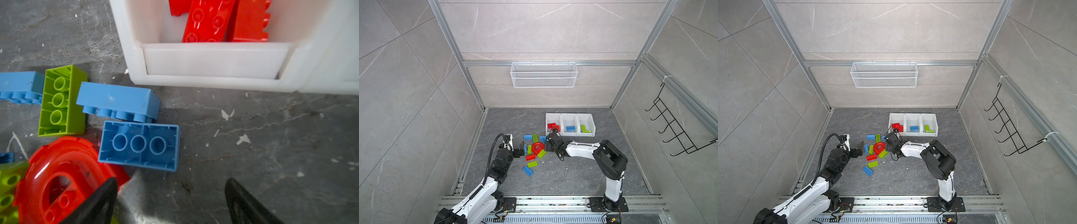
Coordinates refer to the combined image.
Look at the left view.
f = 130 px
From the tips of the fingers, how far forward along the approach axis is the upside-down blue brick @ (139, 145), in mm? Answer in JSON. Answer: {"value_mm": 20}
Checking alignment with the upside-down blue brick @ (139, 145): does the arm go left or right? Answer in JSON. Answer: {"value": "left"}
